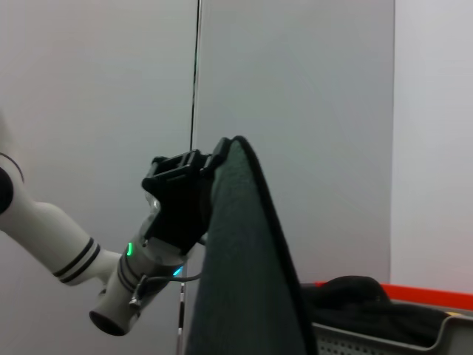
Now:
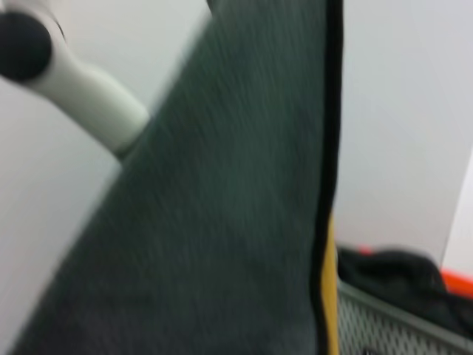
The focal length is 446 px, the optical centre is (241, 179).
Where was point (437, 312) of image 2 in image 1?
[383, 327]
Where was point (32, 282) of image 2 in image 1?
out of view
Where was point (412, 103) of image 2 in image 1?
[330, 144]
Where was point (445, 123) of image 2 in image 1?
[361, 154]
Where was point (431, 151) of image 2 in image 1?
[355, 180]
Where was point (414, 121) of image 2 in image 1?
[335, 158]
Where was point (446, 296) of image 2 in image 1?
[389, 311]
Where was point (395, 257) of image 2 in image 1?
[343, 285]
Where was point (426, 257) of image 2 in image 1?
[368, 278]
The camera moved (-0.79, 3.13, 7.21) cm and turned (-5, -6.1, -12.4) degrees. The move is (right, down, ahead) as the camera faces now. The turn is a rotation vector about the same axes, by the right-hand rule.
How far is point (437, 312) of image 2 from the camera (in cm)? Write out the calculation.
Match in image 1: (383, 327)
Lens distortion: small
Corrected for the turn = (383, 327) rotated by (5, 6.1, 12.4) degrees = (400, 322)
Disparity in x = 400 - 437 = -37 px
Pixels from centre = 400 - 241 = 159 px
Depth = (focal length · move right - pixels from centre · move ahead) / disparity = (446 · (-0.79) - 159 · 7.21) / (-37) = (-352.34 - 1146.39) / (-37) = -1498.73 / (-37) = 40.5 cm
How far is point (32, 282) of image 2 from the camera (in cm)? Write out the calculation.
Match in image 1: out of view, so can't triangulate
Depth by eye ≈ 64.0 cm
